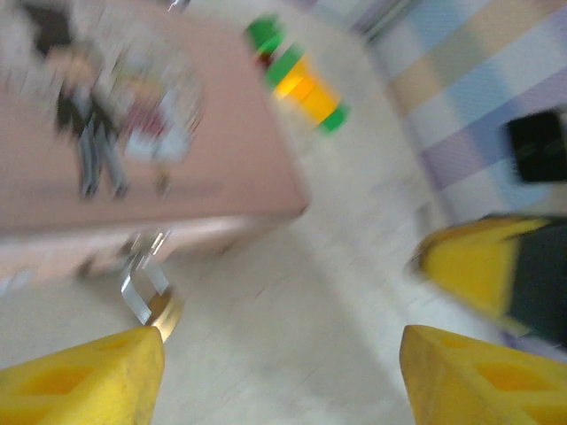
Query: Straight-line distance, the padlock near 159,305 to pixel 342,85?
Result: About 474mm.
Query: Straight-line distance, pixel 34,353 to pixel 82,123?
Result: About 131mm.
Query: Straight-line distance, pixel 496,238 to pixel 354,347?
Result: About 223mm.
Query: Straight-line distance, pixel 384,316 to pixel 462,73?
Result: About 511mm.
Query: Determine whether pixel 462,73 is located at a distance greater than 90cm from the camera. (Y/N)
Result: N.
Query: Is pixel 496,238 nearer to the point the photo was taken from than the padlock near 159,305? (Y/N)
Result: Y.
